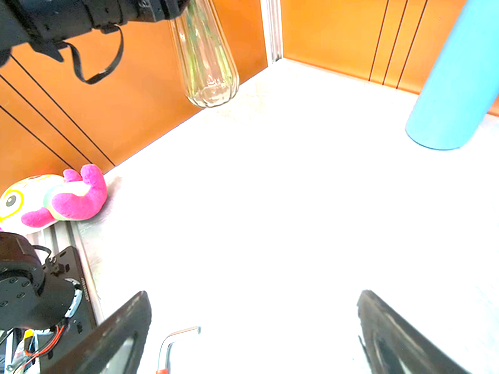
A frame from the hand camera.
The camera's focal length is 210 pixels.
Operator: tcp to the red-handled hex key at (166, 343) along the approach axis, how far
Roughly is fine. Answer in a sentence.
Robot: The red-handled hex key at (166, 343) lies ahead of the gripper tips, along the gripper axis, by 9 centimetres.
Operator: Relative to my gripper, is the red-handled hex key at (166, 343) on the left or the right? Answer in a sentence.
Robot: Relative to my fingers, the red-handled hex key at (166, 343) is on my left.
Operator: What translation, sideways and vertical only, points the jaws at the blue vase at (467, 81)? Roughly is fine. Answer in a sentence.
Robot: The sideways and vertical offset from the gripper's axis to the blue vase at (467, 81) is 30 centimetres to the right and 7 centimetres up.
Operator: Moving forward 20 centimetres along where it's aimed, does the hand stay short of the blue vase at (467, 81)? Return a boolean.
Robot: true
